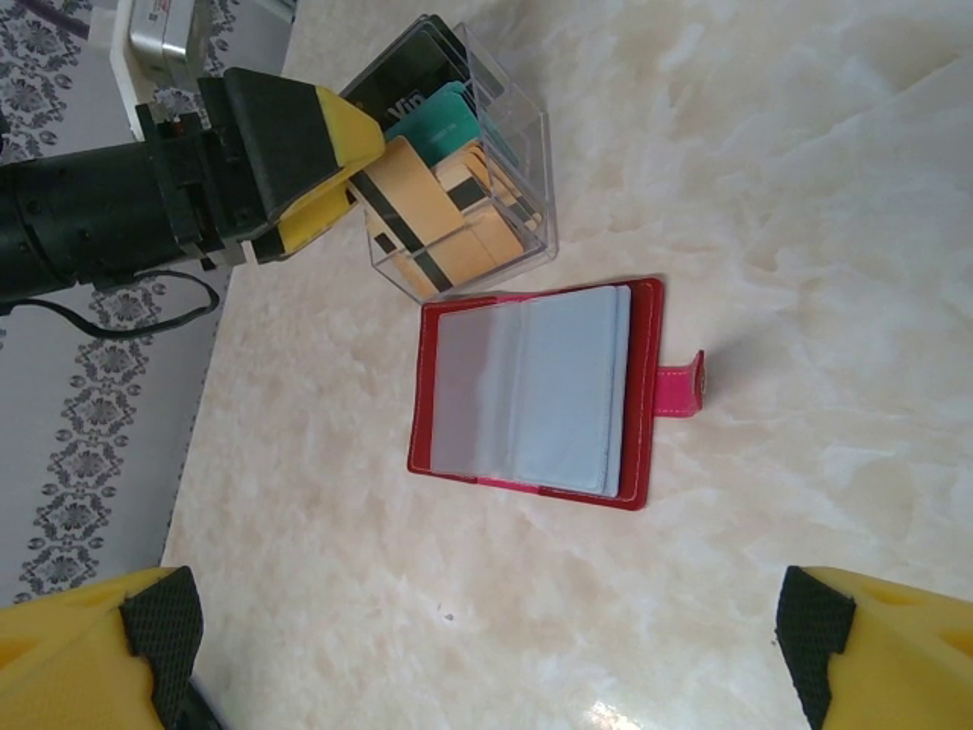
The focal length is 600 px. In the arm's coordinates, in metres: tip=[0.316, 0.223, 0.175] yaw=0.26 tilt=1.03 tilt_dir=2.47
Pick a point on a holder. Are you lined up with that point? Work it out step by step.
Holder: at (525, 394)
Where the gripper would land if lowered straight down: (825, 574)
Gap right in the picture ~ -0.124 m
Gap up in the picture ~ 0.086 m
Picture right, in the arm's axes = (cos(yaw), sin(yaw)) = (cos(0.26), sin(0.26)) = (0.966, 0.257)
Picture up, in the arm's axes = (-sin(yaw), cos(yaw)) = (-0.257, 0.966)
Move = gap right * picture right + gap up * picture up = -0.124 * (0.966, 0.257) + 0.086 * (-0.257, 0.966) = (-0.142, 0.051) m
New position = tip + move = (0.316, 0.223) + (-0.142, 0.051) = (0.174, 0.274) m
Distance to move = sqrt((-0.142)**2 + 0.051**2) = 0.151 m
Lined up (within 0.02 m)? 0.151 >= 0.02, so no
